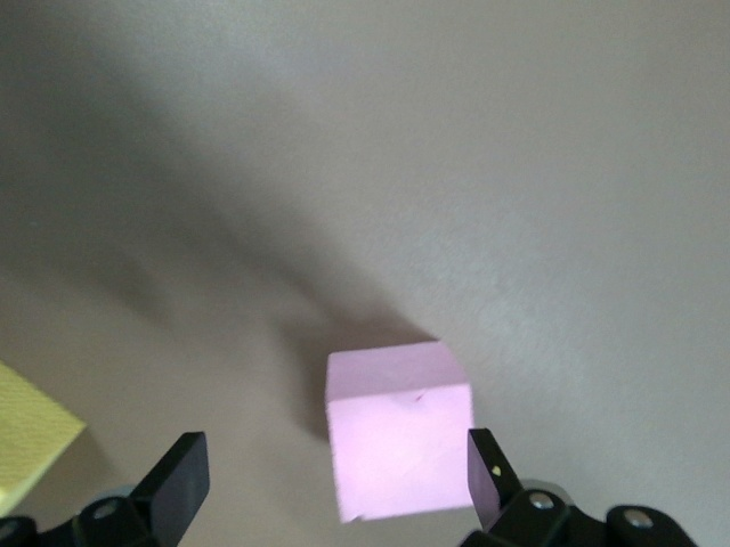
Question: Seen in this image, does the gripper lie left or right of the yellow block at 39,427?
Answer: Right

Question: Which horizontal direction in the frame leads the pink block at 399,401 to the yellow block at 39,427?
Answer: Left

